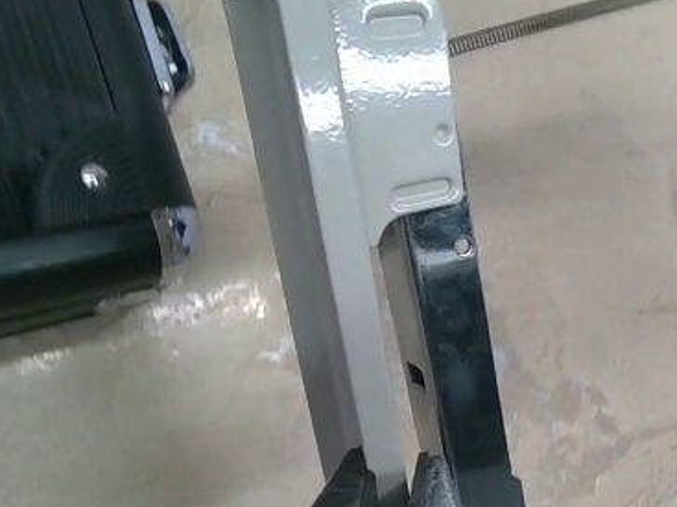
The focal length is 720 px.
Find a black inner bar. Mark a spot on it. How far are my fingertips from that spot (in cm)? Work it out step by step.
Where the fingertips would meet: pixel (401, 469), depth ≈ 14.8 cm
Black inner bar: pixel (458, 380), depth ≈ 13.5 cm
Forward = object depth - fingertip depth = 13.5 - 14.8 = -1.3 cm
Right of the fingertips ≈ 1.1 cm
Down from the fingertips ≈ -1.9 cm
Distance = √(forward² + right² + down²) = √((-1.3)² + 1.1² + (-1.9)²) = 2.6 cm
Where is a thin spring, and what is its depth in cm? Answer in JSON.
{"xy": [576, 11], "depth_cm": 35.1}
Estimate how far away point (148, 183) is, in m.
0.168
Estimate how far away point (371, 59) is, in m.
0.111
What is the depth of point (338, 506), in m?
0.109
